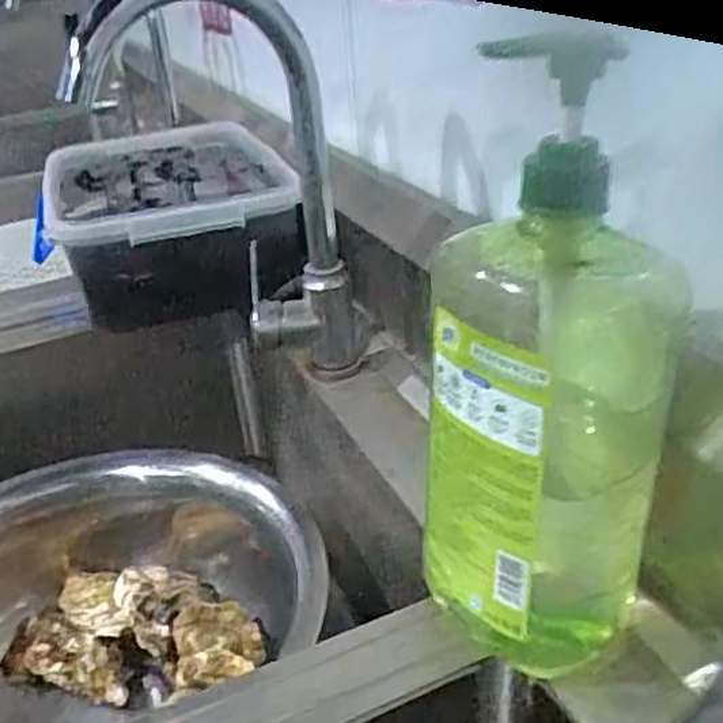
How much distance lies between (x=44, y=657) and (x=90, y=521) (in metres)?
0.166

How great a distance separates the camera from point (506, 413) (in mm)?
333

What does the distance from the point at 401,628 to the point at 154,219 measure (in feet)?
1.551

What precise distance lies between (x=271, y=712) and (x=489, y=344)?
21.2 centimetres

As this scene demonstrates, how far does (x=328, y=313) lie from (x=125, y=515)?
0.385m

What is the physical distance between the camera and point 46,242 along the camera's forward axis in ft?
2.482

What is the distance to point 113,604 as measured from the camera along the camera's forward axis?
0.720 m

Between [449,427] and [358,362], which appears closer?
[449,427]

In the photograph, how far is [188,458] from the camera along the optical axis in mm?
761

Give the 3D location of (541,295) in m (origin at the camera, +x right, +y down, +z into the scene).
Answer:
(0.082, -0.030, 0.346)

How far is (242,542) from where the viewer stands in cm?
83.1

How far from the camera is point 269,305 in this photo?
0.649 metres

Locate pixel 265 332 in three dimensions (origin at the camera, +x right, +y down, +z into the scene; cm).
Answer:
(-8.2, -2.5, 65.6)

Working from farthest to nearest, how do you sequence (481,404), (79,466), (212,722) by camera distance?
(79,466)
(212,722)
(481,404)

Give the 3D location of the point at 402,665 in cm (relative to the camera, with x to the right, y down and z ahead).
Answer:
(2.2, 15.9, 39.9)

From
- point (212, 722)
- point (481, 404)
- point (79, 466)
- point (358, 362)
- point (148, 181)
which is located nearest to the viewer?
point (481, 404)

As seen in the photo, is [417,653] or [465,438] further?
[417,653]

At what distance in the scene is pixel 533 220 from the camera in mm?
327

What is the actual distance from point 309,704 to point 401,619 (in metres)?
0.070

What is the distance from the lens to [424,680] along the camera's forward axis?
15.48 inches

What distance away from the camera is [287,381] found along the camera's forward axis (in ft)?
2.425

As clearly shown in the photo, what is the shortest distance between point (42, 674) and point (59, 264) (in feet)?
1.944
